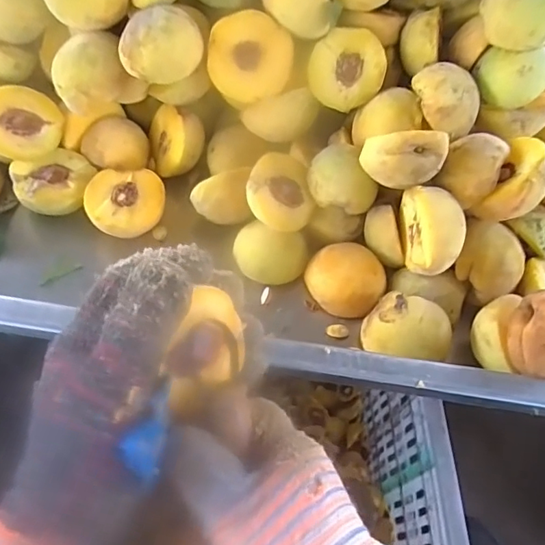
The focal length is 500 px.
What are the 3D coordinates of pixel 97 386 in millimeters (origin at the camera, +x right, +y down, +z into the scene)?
(-69, 45, 199)

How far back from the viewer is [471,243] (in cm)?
40.7

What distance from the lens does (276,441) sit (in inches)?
8.97

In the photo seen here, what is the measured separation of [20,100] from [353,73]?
289 mm

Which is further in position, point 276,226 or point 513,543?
point 513,543

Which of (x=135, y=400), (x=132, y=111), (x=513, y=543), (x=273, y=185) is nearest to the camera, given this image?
(x=135, y=400)

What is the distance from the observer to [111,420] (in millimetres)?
195

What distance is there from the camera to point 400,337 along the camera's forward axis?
1.241ft

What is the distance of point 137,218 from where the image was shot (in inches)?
17.04

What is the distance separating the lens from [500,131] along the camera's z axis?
42.4cm

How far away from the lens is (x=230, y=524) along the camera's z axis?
0.665 ft

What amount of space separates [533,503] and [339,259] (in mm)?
599

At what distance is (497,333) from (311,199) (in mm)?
181

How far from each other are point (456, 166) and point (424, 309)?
11.7 centimetres

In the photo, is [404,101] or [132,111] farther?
[132,111]

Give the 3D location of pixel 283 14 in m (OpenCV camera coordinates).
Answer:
(0.009, -0.211, 0.408)

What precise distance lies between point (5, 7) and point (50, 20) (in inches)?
1.48

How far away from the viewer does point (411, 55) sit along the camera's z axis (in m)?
0.433

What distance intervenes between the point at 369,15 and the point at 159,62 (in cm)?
18.4

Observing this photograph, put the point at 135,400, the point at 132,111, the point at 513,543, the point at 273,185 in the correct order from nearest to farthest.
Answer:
the point at 135,400 < the point at 273,185 < the point at 132,111 < the point at 513,543

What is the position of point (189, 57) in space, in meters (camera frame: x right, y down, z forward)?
(-0.067, -0.175, 0.407)

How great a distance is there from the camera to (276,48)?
16.70 inches
